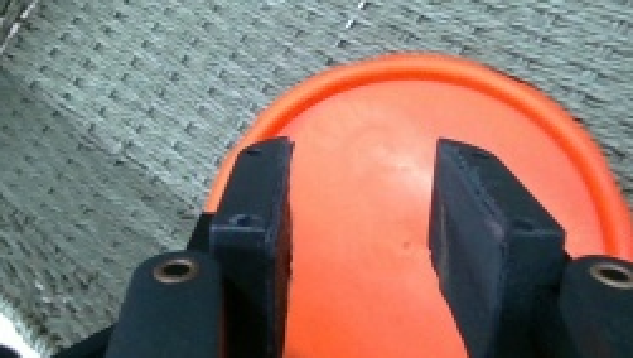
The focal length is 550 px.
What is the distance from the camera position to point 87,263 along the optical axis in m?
0.269

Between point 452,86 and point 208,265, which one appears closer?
point 208,265

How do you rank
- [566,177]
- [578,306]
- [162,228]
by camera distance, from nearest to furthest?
[578,306]
[566,177]
[162,228]

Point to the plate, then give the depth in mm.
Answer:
(530, 142), 197 mm

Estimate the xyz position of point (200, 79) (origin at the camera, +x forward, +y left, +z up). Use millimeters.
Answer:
(273, 59, 50)

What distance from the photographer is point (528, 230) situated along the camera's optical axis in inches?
2.86

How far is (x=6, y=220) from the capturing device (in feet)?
0.884

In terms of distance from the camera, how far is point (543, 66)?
0.220 m

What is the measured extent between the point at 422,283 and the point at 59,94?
0.224m

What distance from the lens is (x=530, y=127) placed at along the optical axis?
19.8cm

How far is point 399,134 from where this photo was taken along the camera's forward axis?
212 mm

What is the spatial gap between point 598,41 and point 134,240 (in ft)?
0.725

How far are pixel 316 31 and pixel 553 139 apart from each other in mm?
118

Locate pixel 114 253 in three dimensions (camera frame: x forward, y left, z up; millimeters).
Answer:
(266, 98, -36)

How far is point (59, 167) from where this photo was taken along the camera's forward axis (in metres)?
0.289

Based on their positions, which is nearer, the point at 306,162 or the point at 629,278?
the point at 629,278

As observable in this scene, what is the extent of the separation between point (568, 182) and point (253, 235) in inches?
5.97

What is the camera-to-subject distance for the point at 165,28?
0.287 m
